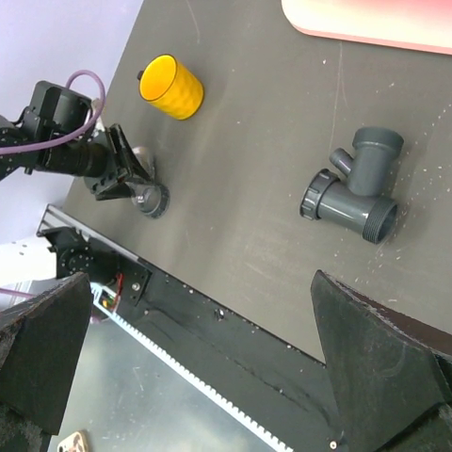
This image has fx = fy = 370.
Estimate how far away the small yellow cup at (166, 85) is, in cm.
65.6
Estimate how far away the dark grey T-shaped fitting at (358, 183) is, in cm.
43.8
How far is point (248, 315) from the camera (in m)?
0.544
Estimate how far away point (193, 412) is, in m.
0.556
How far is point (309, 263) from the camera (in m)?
0.507
